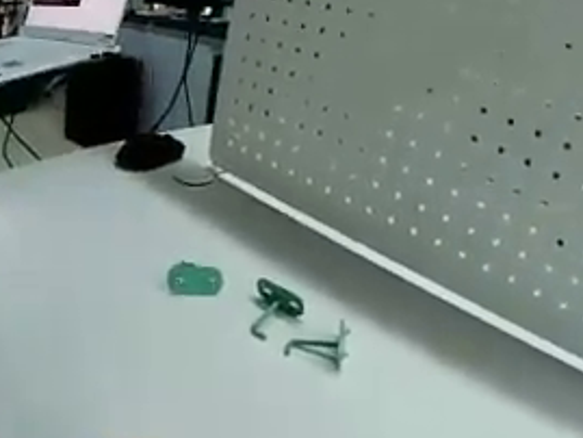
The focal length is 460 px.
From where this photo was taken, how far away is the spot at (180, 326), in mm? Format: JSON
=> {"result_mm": 330}
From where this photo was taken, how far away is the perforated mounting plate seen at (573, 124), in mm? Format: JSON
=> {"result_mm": 298}
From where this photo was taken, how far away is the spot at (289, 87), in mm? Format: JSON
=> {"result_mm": 475}
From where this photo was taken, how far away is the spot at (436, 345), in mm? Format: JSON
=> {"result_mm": 349}
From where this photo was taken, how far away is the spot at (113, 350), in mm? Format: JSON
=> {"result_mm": 297}
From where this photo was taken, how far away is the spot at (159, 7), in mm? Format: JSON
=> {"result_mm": 2796}
